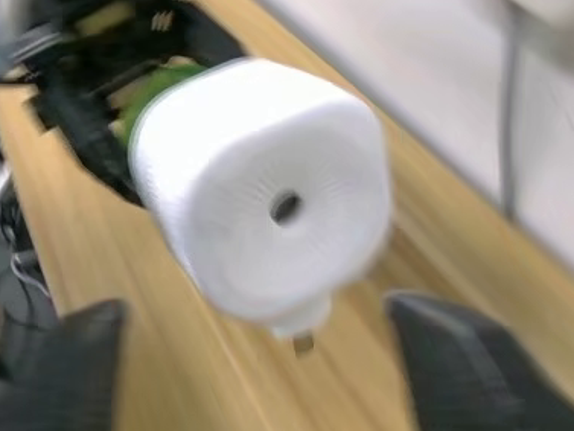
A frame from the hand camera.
Checking pixel 347,140 against pixel 513,201, the one with less depth is pixel 347,140.
Along the camera's viewing axis, pixel 280,192 is 6.2 inches out.
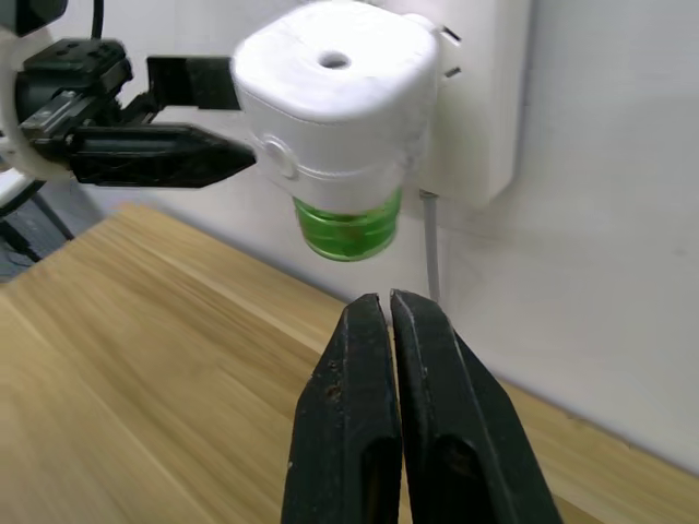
Checking pixel 519,198 against pixel 155,181, the one with less depth is pixel 155,181.
Along the camera's viewing axis, pixel 191,328 is 16.7 inches out.
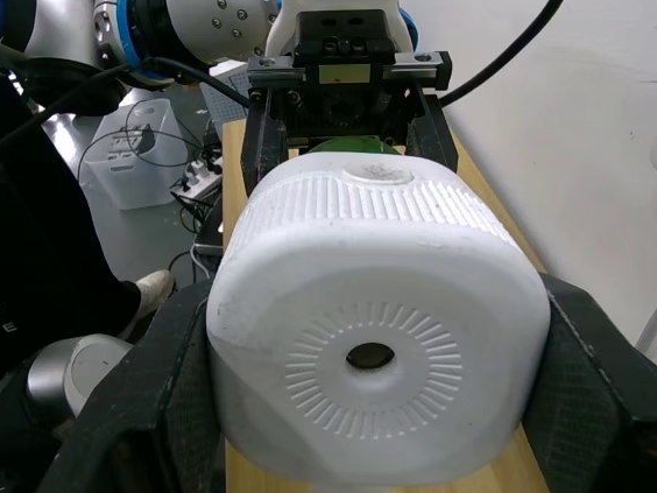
Checking pixel 548,385 against pixel 270,43, the one with less depth is pixel 548,385.
Along the camera's viewing axis, pixel 21,446 is 12.3 inches out.
